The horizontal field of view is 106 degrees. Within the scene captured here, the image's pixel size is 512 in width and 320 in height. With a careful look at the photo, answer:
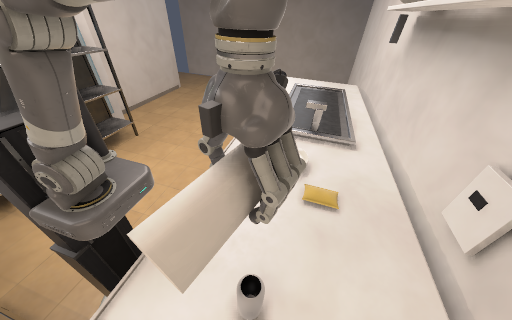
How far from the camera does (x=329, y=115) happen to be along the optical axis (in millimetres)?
1771

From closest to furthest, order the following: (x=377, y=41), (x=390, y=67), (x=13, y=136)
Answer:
(x=13, y=136) → (x=390, y=67) → (x=377, y=41)

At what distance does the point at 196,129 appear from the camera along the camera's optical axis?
336.2 cm

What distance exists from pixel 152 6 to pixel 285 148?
5093 millimetres

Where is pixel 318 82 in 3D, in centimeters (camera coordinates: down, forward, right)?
(-109.9, 275.1, 88.6)

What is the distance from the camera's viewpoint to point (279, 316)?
0.610 m

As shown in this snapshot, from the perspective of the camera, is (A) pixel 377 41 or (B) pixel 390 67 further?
(A) pixel 377 41

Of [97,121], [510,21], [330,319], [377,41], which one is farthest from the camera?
[97,121]

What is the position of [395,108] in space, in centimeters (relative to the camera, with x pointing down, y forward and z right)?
(-39.5, 148.9, 107.0)

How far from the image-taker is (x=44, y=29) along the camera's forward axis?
297 mm

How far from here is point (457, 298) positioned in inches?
26.50

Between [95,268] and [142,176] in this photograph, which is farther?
[95,268]

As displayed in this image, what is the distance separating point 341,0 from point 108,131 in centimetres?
524.0

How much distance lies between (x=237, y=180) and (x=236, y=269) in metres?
0.623

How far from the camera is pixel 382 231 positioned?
87.0cm

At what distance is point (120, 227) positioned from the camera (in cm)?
88.6

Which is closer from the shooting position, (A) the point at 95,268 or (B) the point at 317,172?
(A) the point at 95,268

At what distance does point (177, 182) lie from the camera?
7.626ft

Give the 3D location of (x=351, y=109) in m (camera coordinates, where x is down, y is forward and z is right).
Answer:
(-0.521, 2.003, 0.986)

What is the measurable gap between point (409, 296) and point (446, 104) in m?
0.881

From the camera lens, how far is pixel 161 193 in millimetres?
2177

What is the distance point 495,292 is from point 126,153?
3.357 metres

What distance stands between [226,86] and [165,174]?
251.1 cm
